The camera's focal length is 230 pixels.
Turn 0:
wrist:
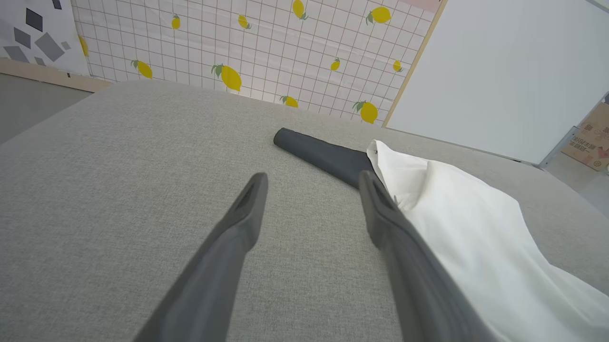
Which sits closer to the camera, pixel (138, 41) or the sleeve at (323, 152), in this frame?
the sleeve at (323, 152)
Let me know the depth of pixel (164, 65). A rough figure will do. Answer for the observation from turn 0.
roughly 88 centimetres
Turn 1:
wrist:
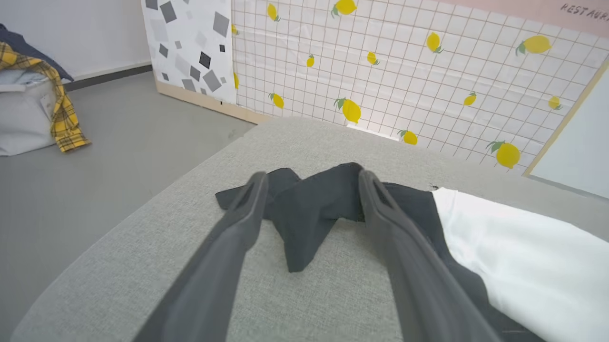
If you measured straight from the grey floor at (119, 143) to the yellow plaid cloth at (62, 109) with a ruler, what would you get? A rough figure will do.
roughly 23 centimetres
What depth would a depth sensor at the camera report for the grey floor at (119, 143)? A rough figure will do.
roughly 94 centimetres
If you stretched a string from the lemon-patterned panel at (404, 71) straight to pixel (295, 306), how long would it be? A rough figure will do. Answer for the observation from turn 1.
roughly 84 centimetres
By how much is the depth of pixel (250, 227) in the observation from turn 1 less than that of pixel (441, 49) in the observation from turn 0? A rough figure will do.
81 centimetres
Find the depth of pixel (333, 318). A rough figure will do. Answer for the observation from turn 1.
roughly 18 centimetres
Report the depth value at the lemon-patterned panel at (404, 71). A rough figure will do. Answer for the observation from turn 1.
roughly 81 centimetres
